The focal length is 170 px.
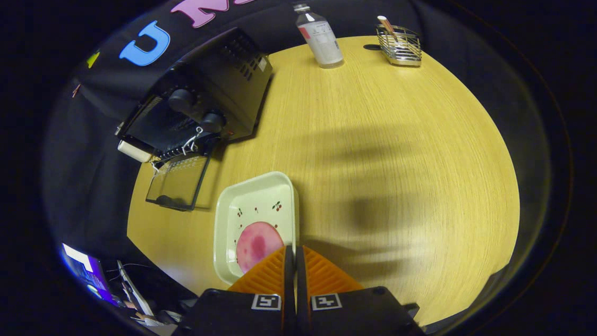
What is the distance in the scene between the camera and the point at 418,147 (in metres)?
0.191

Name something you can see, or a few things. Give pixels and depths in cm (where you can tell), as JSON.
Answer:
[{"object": "black toaster oven", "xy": [214, 95], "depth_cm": 19.9}, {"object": "wooden table", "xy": [400, 168], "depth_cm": 19.0}, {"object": "pale rectangular tray", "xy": [253, 194], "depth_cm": 21.8}, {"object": "wire basket", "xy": [400, 47]}, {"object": "clear bottle", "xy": [320, 36]}]

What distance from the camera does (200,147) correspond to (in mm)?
279

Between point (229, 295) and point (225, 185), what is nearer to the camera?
point (229, 295)

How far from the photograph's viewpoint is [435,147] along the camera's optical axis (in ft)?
0.592

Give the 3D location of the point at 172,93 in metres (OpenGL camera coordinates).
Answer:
(-0.166, 0.119, -0.167)

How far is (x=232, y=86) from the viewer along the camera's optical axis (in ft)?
0.735

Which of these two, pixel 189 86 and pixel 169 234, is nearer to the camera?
pixel 189 86

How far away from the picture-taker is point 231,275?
0.167 m

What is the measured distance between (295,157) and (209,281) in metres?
0.287

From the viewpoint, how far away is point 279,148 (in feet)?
0.901

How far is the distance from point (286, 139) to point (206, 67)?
0.586ft

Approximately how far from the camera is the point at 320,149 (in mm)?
245

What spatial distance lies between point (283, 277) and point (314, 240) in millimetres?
108

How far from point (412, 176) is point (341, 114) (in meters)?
0.152

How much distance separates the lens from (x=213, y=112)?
0.226 meters

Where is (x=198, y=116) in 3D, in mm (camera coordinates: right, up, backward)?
(-152, 95, -225)

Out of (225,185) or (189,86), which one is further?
(225,185)
